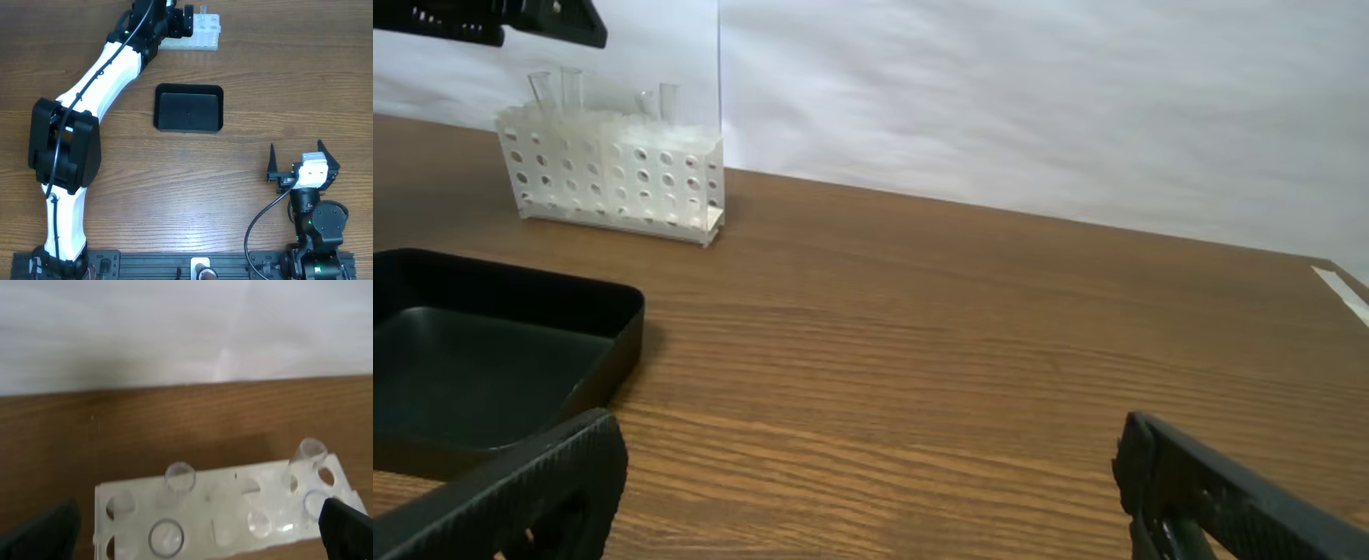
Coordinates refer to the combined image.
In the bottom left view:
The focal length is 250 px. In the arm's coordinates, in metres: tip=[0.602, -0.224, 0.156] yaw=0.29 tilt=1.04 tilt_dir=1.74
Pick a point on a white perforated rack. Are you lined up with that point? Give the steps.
White perforated rack: pixel (219, 506)
Spot straight below the gripper: (181, 537)
Offset right in the picture: about 0.024 m
Offset up in the picture: about 0.020 m
Picture right, in the arm's axes = (cos(yaw), sin(yaw)) = (cos(0.29), sin(0.29)) = (0.958, 0.286)
Picture up, in the arm's axes = (-sin(yaw), cos(yaw)) = (-0.286, 0.958)
Move = offset right * picture right + offset up * picture up = 0.024 * (0.958, 0.286) + 0.020 * (-0.286, 0.958) = (0.017, 0.026) m
New position = tip + move = (0.602, -0.224) + (0.017, 0.026) = (0.619, -0.198) m
Length of the move = sqrt(0.017^2 + 0.026^2) = 0.031 m
Lined up (within 0.02 m)? 0.031 >= 0.02, so no
